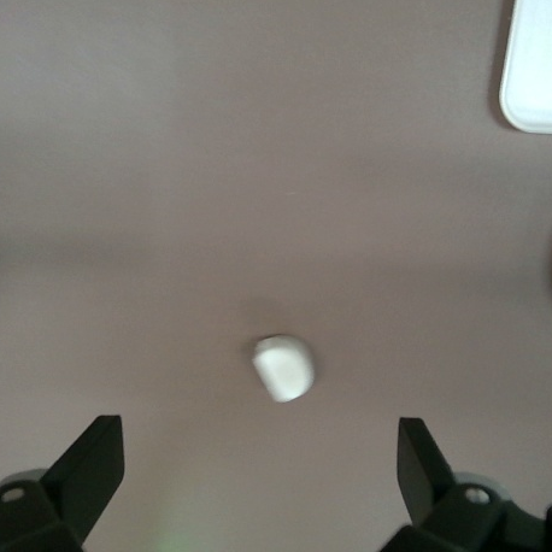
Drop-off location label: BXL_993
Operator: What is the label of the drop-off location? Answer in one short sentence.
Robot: The drop-off location label is BXL_993.
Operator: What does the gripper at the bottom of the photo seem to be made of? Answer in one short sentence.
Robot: It seems to be made of plastic.
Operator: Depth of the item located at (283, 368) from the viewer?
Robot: 475 mm
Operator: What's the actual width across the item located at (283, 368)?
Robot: 58 mm
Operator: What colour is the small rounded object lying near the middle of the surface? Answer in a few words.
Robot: White
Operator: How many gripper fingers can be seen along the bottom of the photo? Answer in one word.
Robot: Two
